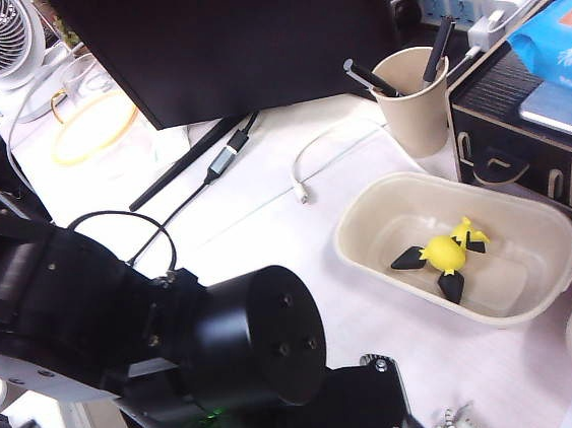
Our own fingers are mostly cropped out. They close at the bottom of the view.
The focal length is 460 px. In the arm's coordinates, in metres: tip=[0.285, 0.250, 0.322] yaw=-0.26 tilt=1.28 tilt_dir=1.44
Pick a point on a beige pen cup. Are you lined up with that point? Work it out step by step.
Beige pen cup: at (417, 96)
Spot straight below the gripper: below the picture
Gap right in the picture ≈ 0.073 m
Gap up in the picture ≈ 0.351 m
Picture right, in the arm's axes = (cos(yaw), sin(yaw)) = (cos(-0.26), sin(-0.26)) = (0.966, -0.257)
Picture up, in the arm's axes = (-sin(yaw), cos(yaw)) = (0.257, 0.966)
Move = gap right × picture right + gap up × picture up = 0.073 × (0.966, -0.257) + 0.351 × (0.257, 0.966) = (0.161, 0.320) m
Goal = tip + move = (0.285, 0.250) + (0.161, 0.320) = (0.446, 0.570) m
Length of the move = √(0.161² + 0.320²) = 0.358 m
Lined up (within 0.02 m)? 0.358 ≥ 0.02, so no
